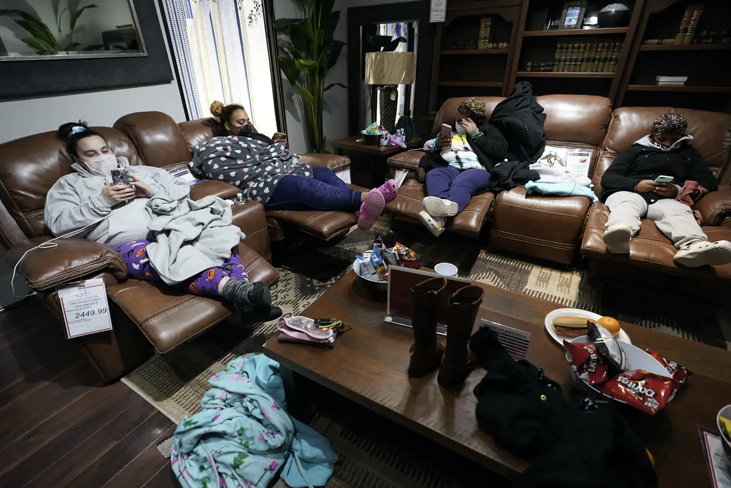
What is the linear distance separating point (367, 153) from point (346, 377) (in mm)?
2488

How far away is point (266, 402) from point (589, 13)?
143 inches

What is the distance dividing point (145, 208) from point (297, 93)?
2480mm

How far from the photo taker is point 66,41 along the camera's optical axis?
192 centimetres

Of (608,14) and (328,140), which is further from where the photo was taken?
(328,140)

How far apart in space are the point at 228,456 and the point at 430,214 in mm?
1621

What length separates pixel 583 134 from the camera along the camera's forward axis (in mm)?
2537

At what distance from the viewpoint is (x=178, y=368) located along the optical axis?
5.01ft

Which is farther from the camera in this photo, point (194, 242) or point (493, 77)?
point (493, 77)

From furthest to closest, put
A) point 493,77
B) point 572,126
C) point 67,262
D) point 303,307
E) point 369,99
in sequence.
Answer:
point 369,99
point 493,77
point 572,126
point 303,307
point 67,262

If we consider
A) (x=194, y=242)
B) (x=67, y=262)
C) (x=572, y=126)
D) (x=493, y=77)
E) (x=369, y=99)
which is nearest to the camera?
(x=67, y=262)

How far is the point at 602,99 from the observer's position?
256cm

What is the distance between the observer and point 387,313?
122cm

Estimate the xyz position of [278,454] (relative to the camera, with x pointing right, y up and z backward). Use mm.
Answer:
(-300, -720, -1140)

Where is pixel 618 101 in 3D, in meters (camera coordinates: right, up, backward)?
(2.04, 1.15, -2.83)

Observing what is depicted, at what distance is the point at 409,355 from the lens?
1.08 metres

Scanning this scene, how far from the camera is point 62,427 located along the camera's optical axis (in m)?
1.29

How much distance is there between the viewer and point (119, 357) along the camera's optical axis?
1.45 m

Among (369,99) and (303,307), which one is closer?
(303,307)

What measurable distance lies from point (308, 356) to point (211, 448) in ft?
1.50

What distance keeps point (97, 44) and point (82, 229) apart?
1.27m

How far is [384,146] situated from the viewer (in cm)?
313

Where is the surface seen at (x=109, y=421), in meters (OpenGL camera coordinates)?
(-1.02, -0.70, -1.31)
